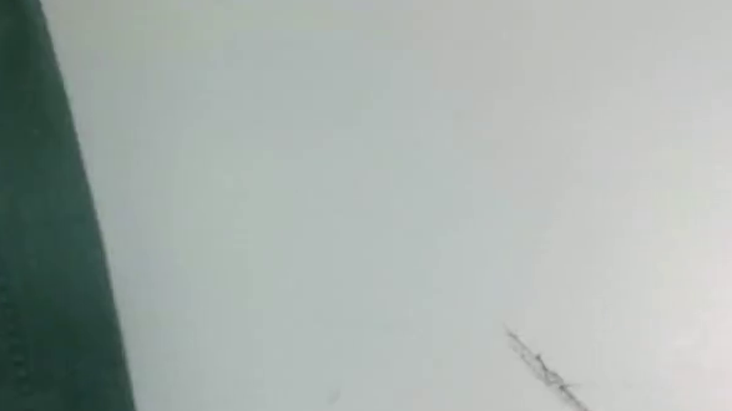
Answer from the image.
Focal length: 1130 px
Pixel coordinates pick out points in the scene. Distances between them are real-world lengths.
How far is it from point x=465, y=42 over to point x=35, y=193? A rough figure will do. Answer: 3 in
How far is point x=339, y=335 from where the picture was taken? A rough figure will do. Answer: 7 in
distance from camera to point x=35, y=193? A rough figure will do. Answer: 7 in
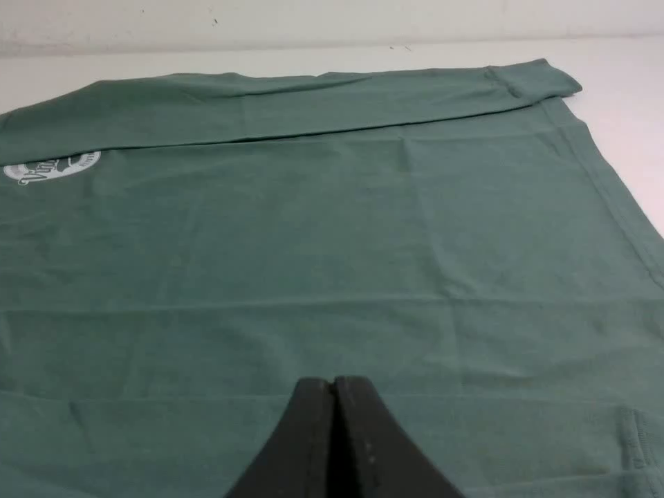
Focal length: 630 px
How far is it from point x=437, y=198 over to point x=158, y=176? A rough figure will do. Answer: 9 in
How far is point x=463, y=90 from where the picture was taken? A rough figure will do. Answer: 25 in
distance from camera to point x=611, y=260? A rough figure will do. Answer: 15 in
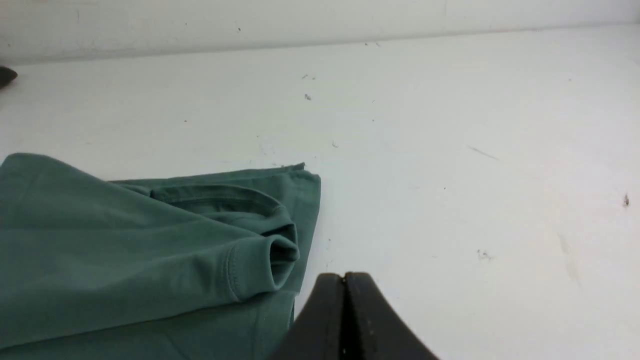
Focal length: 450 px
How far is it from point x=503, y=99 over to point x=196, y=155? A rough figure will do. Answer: 15 in
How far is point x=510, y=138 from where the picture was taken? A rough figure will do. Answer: 20 in
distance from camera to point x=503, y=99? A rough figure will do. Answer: 23 in
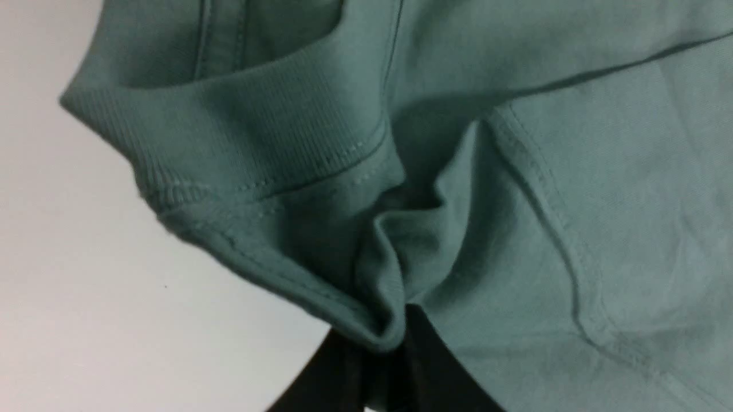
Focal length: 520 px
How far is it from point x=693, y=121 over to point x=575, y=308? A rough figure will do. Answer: 3 in
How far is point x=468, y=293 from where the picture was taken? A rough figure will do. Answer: 6 in
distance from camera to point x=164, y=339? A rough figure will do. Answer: 9 in
